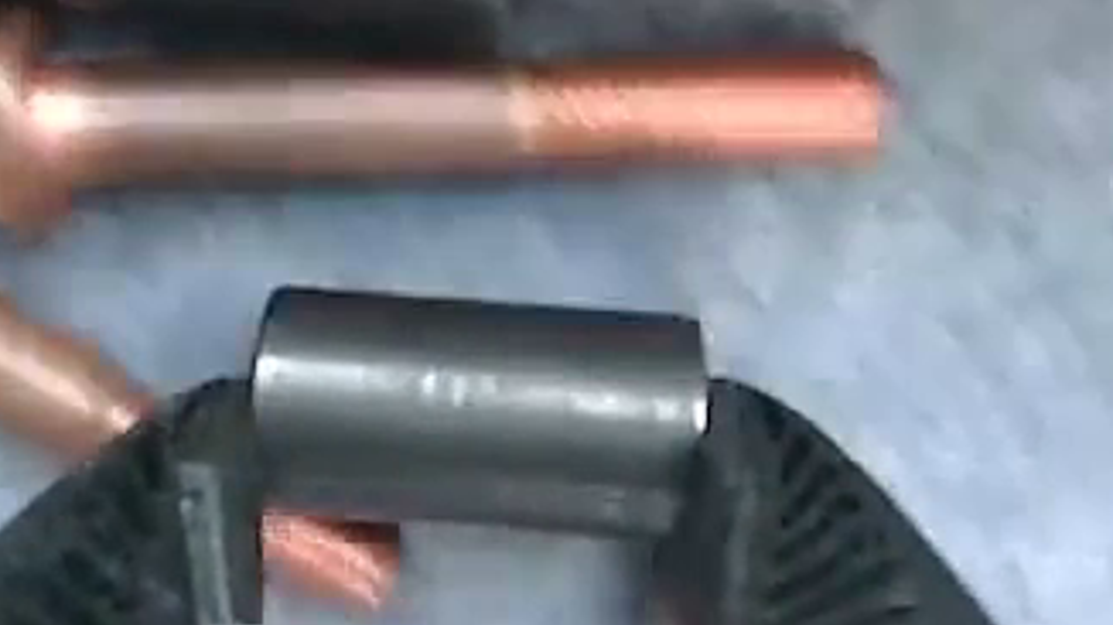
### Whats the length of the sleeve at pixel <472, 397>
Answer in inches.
1.3 in

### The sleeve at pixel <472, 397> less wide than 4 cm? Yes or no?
Yes

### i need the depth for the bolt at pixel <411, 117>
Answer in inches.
4.7 in

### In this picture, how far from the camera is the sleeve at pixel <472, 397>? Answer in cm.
11.3 cm

